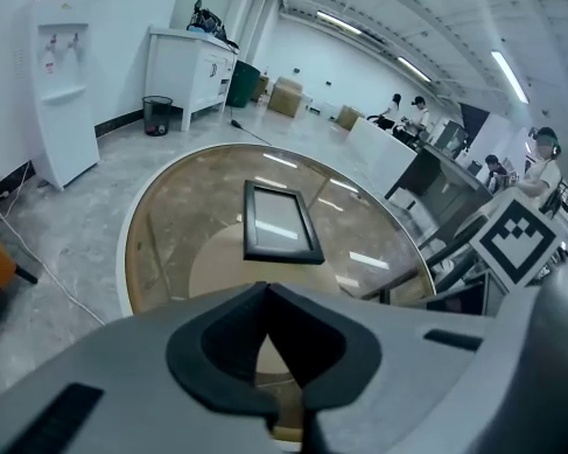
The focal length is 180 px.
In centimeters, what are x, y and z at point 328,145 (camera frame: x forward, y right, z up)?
(252.1, 70.9, 124.6)

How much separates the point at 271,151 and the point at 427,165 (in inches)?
76.20

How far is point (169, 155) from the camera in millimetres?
944

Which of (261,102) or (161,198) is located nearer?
(161,198)

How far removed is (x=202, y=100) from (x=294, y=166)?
1.394 metres

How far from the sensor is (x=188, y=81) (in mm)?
920

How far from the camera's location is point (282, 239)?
24.8 cm

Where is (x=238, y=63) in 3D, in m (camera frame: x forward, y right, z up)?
(1.588, -0.535, 2.024)

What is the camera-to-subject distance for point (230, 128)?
1.573 m

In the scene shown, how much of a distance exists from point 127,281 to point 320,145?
8.507ft

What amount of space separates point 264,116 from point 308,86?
352.9 centimetres

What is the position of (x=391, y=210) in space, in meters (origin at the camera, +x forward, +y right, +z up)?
(1.714, 1.120, 0.143)

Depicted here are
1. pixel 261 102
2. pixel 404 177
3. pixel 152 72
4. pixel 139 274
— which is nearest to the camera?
pixel 139 274

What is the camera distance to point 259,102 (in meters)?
2.979

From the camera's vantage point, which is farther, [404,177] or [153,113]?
[404,177]

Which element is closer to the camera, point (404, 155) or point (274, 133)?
point (274, 133)

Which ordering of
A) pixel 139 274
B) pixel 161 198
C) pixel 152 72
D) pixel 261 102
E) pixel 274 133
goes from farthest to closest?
pixel 261 102
pixel 274 133
pixel 152 72
pixel 161 198
pixel 139 274

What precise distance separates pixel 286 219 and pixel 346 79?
628.8 centimetres

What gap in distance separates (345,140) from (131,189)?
378.1cm

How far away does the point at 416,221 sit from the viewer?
1845 millimetres

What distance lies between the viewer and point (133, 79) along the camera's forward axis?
0.762 m

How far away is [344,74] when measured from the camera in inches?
161.42

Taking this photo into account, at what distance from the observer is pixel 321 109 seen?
4934 millimetres
